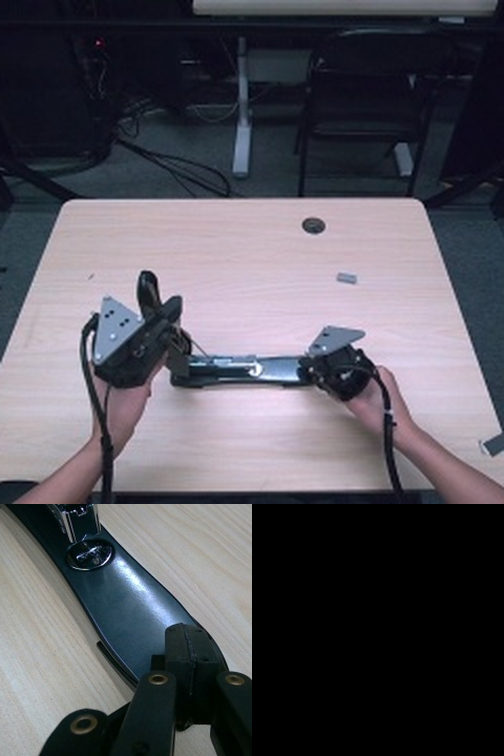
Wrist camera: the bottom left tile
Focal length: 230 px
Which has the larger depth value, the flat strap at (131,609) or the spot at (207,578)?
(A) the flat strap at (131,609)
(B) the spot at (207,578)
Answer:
(B) the spot at (207,578)
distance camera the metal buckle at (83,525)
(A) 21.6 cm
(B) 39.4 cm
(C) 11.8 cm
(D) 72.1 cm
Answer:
(C) 11.8 cm
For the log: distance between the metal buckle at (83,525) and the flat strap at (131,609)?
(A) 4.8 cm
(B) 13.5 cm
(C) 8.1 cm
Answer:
(A) 4.8 cm
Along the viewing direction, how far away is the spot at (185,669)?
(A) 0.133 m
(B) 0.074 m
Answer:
(B) 0.074 m
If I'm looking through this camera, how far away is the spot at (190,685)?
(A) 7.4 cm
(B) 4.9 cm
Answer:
(A) 7.4 cm
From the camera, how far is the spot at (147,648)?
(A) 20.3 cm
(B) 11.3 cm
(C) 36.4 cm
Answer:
(B) 11.3 cm
